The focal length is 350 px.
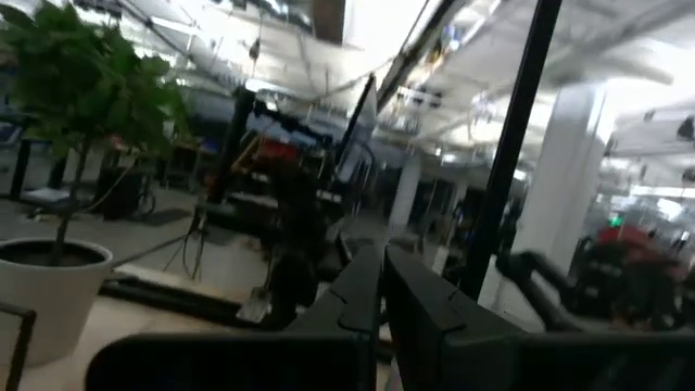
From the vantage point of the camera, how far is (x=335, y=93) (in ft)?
16.289

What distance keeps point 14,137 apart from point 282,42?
3321 mm

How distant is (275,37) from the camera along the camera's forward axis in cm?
431.2

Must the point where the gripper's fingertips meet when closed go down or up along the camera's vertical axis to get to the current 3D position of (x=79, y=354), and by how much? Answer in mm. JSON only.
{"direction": "down", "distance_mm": 207}

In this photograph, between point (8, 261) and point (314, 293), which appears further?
point (314, 293)

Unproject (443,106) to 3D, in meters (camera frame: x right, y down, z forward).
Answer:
(1.282, -1.267, 4.842)

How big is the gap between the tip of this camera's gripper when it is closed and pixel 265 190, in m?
0.494

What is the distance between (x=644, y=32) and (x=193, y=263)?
10.480 ft

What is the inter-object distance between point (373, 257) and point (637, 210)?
15.714 feet

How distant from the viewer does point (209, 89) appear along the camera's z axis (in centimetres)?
510.2

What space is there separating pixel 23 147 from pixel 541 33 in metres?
5.240

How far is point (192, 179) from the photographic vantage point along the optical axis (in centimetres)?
552.2

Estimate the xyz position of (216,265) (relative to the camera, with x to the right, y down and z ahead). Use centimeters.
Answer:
(-138.6, 69.0, 362.8)

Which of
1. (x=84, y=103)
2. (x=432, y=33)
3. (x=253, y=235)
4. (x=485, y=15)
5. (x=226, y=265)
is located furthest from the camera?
(x=226, y=265)

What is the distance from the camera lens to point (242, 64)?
4935 mm

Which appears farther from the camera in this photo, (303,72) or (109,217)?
(303,72)

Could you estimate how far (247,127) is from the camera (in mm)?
1207

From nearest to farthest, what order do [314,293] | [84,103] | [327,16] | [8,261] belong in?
1. [84,103]
2. [8,261]
3. [314,293]
4. [327,16]

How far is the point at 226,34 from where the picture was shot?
454.9 centimetres

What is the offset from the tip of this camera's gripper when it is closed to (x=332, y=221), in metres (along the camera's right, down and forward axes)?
(-0.038, 0.015, 0.436)

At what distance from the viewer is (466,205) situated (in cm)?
495.0

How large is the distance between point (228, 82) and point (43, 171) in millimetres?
2530

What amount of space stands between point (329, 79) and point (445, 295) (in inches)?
202.41

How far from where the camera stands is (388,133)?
503.7cm

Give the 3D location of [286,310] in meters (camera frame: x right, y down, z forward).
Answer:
(-0.130, 0.224, 0.708)

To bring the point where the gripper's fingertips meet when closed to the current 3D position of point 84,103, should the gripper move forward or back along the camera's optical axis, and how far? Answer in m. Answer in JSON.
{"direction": "forward", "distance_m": 0.306}

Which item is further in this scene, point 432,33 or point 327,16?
point 327,16
